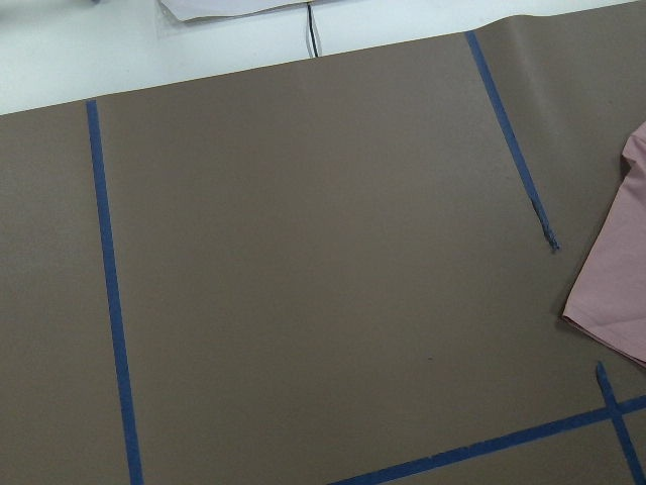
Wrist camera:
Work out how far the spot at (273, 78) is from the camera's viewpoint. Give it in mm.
Around 478 millimetres

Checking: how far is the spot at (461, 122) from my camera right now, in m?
Around 0.473 metres

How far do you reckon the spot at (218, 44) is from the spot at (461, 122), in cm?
Around 31.5 centimetres

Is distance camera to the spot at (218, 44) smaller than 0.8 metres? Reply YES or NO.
YES

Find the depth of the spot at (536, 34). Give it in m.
Around 0.506 metres

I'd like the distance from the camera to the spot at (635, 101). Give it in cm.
Around 48.9 centimetres

